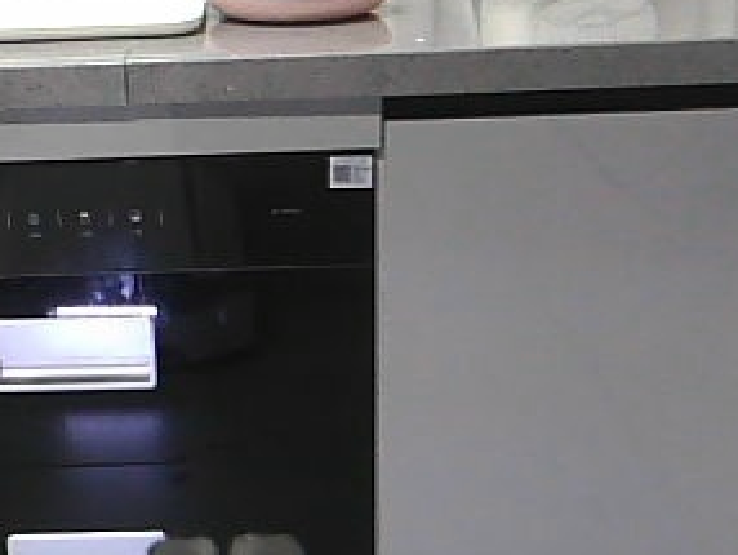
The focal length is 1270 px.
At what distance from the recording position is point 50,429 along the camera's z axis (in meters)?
1.233

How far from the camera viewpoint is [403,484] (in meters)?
1.281

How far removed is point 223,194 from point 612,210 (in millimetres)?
352

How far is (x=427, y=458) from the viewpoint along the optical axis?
1.272m

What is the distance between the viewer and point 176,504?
1.274 metres

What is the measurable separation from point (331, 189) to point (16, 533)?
18.90 inches

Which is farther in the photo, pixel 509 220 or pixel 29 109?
pixel 509 220

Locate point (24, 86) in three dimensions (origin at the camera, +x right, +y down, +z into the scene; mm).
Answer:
(-300, -167, 1099)

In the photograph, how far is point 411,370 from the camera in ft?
4.060

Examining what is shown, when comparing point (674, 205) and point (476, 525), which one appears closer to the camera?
point (674, 205)

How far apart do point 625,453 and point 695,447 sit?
0.066 m

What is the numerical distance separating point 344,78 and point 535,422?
1.276 ft

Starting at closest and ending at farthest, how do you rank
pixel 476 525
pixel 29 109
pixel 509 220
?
pixel 29 109 → pixel 509 220 → pixel 476 525

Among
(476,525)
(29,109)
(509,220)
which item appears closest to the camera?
(29,109)

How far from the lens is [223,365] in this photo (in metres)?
1.224

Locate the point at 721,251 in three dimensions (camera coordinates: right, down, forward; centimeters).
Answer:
(31.7, -2.3, 121.4)

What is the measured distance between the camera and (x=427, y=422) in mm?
1257

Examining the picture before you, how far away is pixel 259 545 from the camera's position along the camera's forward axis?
0.367ft

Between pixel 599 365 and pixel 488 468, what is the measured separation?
0.487 feet

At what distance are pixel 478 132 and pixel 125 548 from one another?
548 mm

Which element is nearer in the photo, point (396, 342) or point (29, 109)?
point (29, 109)

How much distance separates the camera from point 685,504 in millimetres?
1310

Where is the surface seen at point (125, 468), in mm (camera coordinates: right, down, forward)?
(-242, 191, 1254)
